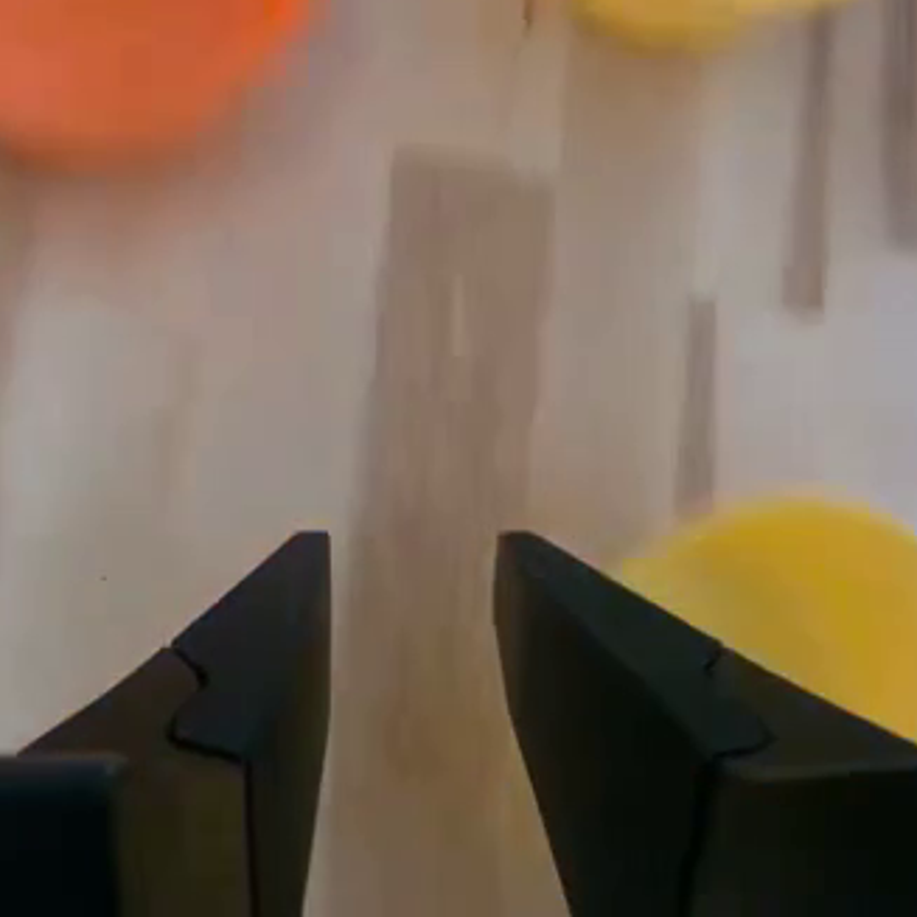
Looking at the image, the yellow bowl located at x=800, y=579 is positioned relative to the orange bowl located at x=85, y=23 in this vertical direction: down.
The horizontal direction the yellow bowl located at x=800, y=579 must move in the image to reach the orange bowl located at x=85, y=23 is left.
